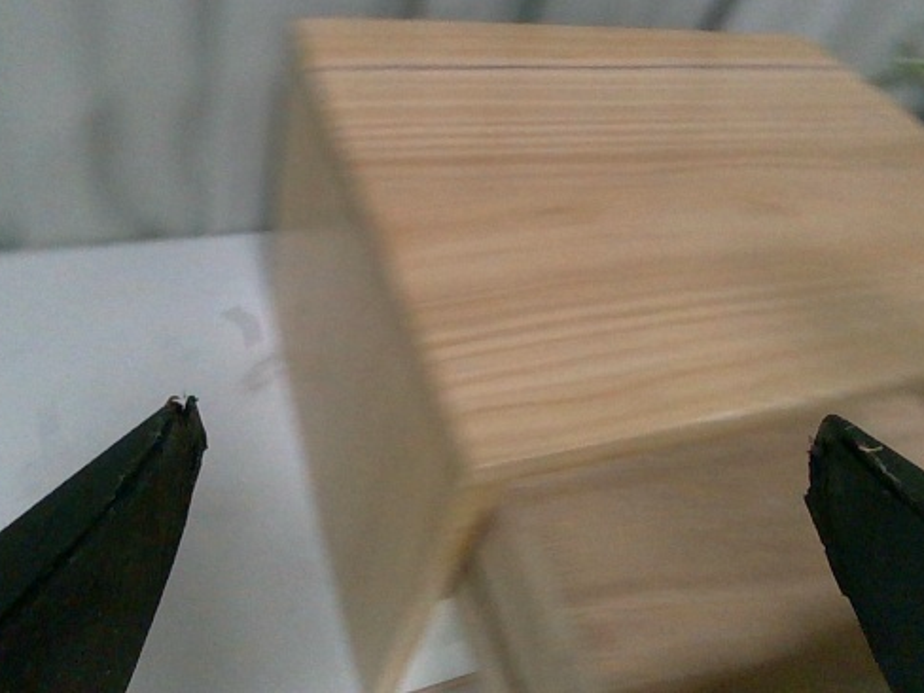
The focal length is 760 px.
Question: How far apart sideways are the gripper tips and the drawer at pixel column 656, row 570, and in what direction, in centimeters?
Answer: 8.3 centimeters right

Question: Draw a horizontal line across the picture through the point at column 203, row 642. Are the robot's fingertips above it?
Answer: yes

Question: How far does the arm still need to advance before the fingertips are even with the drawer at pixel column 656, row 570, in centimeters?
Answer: 11.7 centimeters

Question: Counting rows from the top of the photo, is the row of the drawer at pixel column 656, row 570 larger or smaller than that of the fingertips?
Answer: larger

